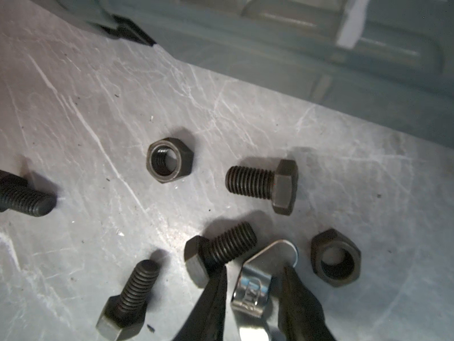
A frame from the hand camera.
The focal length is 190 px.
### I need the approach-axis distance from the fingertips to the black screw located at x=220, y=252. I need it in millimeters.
Roughly 6 millimeters.

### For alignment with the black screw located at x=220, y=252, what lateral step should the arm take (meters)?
0.015 meters left.

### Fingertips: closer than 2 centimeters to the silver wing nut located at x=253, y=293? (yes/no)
Yes.

